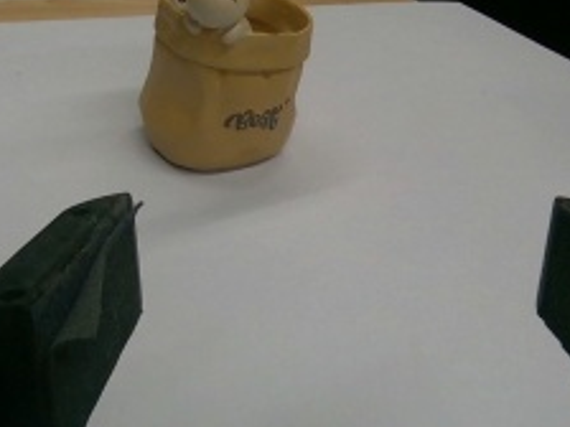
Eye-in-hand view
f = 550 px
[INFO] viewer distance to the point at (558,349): 9.7 in.
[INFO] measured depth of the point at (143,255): 9.3 in.
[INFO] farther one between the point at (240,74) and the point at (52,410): The point at (240,74).
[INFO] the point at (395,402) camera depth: 8.1 in.
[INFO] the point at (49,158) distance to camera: 10.8 in.
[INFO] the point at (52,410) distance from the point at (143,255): 6.8 in.
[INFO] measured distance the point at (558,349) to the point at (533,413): 1.7 in.
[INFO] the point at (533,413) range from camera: 8.5 in.
